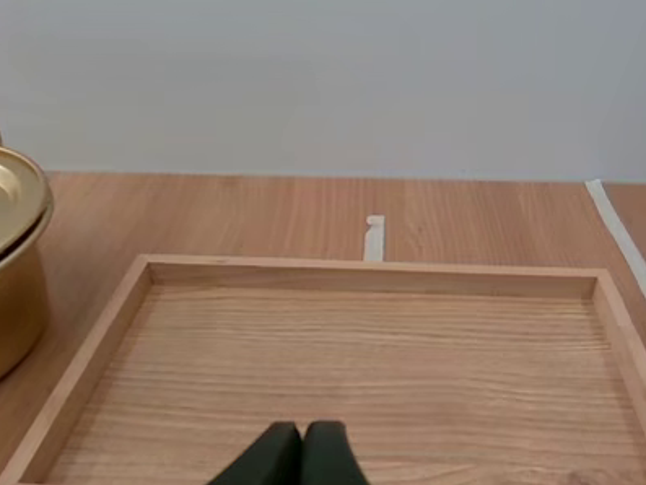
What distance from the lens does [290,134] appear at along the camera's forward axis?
18.52 inches

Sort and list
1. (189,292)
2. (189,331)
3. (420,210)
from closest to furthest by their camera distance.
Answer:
1. (189,331)
2. (189,292)
3. (420,210)

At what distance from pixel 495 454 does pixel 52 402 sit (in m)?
0.183

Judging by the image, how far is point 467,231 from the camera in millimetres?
411

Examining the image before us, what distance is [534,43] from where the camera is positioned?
1.366 feet

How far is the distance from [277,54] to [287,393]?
25.0 cm

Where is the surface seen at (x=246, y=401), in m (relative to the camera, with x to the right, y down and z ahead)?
(-0.034, 0.071, 0.281)

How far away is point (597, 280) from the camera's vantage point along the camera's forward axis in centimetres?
32.2

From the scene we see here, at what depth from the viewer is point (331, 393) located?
0.930ft

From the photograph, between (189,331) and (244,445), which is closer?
(244,445)

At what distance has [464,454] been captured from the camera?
25.0cm

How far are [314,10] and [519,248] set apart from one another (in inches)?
8.01

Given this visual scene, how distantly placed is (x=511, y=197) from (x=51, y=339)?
310 mm

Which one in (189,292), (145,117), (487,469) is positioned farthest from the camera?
(145,117)

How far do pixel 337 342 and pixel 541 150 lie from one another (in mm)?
241

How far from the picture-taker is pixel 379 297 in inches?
13.40

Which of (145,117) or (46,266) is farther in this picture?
(145,117)

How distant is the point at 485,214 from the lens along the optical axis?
0.429m

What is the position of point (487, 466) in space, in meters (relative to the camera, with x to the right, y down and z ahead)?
(0.066, 0.090, 0.245)

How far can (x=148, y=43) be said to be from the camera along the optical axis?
1.458 ft

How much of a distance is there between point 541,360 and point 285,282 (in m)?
0.141

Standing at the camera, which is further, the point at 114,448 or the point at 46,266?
the point at 46,266

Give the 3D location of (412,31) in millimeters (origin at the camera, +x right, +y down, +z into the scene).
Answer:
(60, -139, 421)
